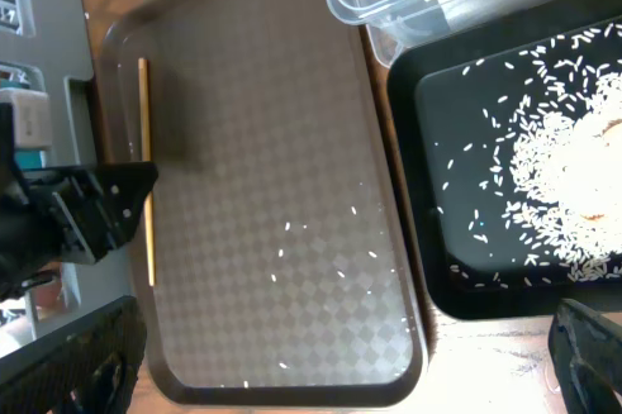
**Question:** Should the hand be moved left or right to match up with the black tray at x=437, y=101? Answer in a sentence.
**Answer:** Measured against the claw, the black tray at x=437, y=101 lies right.

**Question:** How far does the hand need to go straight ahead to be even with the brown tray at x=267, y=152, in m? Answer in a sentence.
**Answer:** The gripper's remaining advance to be level with the brown tray at x=267, y=152 is 0.282m.

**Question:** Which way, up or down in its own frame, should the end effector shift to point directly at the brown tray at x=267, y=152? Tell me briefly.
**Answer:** You'd move down.

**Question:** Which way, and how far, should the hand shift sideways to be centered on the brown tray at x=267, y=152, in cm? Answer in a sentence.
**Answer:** The side offset from the fingertips to the brown tray at x=267, y=152 works out to 6.9cm to the left.

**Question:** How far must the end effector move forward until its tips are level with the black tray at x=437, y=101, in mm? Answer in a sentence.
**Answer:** Depth-wise, along the approach, the black tray at x=437, y=101 lies in front of the fingers by 240mm.

